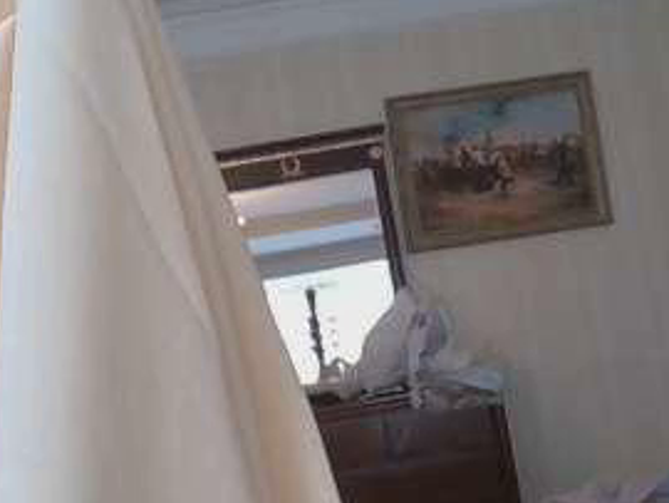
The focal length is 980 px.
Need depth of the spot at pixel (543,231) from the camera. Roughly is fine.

~3.69 meters

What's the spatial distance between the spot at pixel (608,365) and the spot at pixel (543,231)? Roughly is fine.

~0.56 meters

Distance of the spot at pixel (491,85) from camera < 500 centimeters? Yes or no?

Yes

